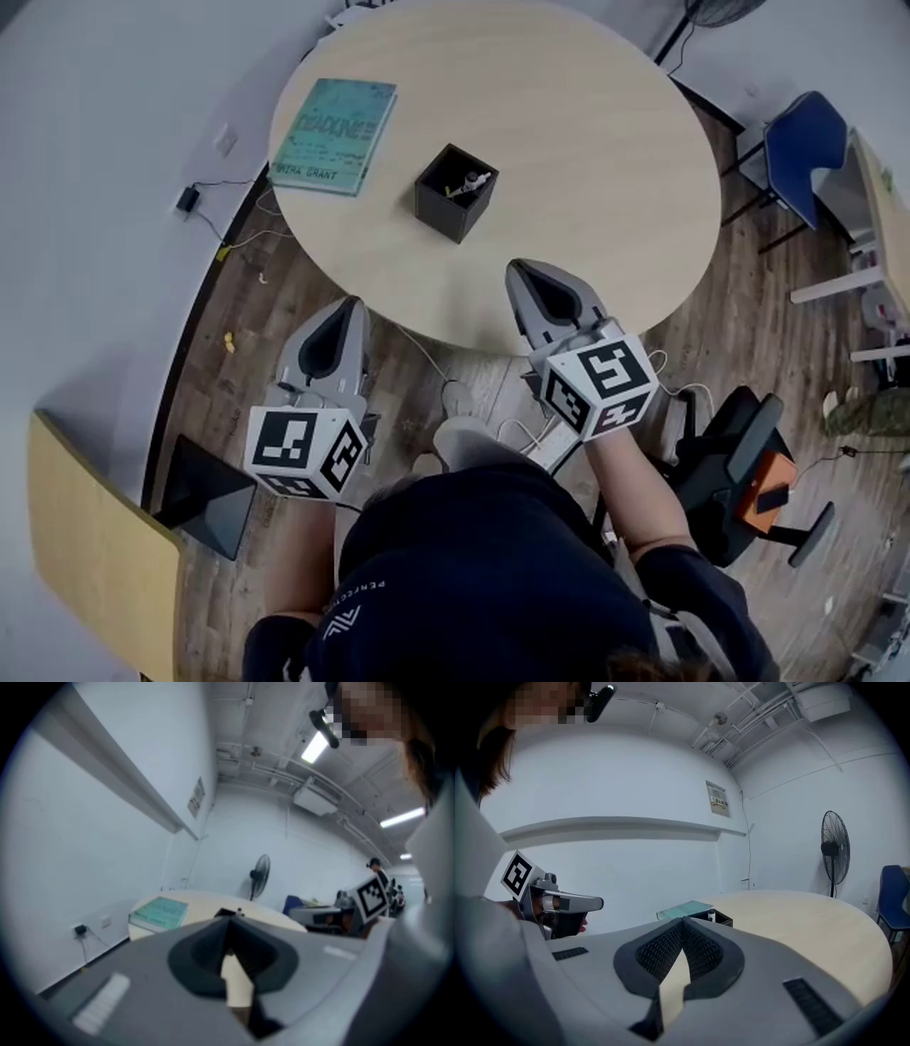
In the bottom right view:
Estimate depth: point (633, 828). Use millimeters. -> ~961 mm
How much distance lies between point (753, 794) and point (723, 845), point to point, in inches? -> ~45.8 in
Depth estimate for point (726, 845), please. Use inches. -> ~57.0 in
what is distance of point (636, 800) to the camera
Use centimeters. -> ~84.4 cm
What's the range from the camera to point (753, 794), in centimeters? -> ~146.5 cm
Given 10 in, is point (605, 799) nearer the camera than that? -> no
